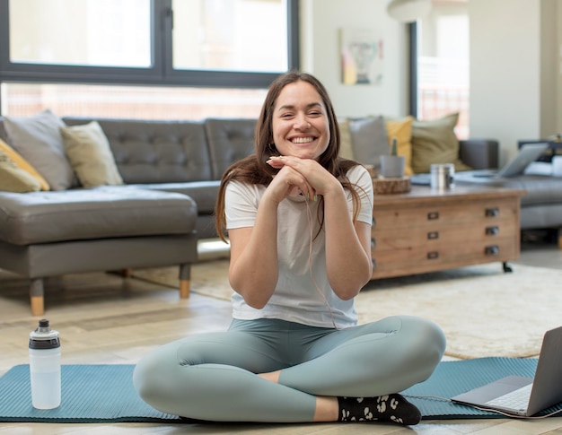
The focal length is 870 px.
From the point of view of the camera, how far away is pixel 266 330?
7.24ft

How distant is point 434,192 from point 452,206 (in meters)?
0.12

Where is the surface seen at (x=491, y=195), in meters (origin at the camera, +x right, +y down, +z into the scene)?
(1.11, -0.11, 4.57)

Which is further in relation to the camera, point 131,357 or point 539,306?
point 539,306

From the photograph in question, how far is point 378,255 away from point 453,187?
0.88m

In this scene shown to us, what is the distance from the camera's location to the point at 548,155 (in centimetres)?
600

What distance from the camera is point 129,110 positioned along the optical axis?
6.36 meters

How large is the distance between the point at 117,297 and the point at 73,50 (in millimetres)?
2470

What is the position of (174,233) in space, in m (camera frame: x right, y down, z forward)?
(-0.49, 0.07, 4.01)

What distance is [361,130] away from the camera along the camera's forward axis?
6.11 metres

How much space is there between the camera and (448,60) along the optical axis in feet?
24.9

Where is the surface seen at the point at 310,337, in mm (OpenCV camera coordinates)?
(75, 308, 2223)

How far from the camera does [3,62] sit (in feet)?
18.3

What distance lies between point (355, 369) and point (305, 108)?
0.66 m

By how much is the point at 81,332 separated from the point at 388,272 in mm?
1555

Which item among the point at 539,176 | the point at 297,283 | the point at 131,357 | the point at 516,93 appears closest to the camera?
the point at 297,283

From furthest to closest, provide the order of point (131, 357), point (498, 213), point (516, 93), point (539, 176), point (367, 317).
point (516, 93), point (539, 176), point (498, 213), point (367, 317), point (131, 357)

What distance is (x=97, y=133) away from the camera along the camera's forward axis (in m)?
5.03

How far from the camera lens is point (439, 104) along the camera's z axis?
768 centimetres

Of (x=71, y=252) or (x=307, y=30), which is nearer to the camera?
(x=71, y=252)

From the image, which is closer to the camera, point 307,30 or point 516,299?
point 516,299

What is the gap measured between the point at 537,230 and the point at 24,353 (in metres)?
4.22

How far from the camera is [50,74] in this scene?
577 centimetres
